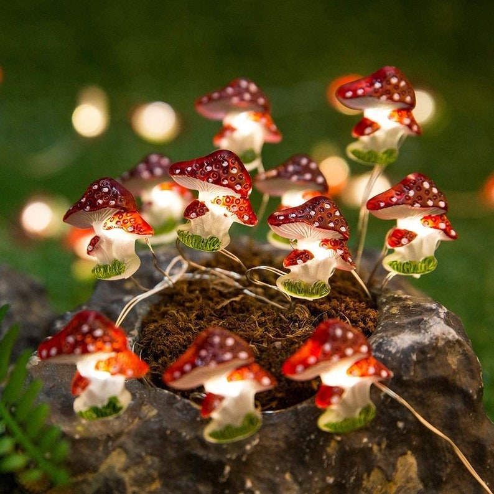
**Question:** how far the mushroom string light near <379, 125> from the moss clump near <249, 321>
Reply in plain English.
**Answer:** The distance from the mushroom string light near <379, 125> to the moss clump near <249, 321> is 0.077 metres.

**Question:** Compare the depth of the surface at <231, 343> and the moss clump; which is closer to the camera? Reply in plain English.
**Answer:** Of the two, the surface at <231, 343> and the moss clump, the one nearest the camera is the surface at <231, 343>.

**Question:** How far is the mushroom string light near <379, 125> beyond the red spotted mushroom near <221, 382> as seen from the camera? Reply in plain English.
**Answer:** The mushroom string light near <379, 125> is more remote from the camera than the red spotted mushroom near <221, 382> by 0.051 metres.

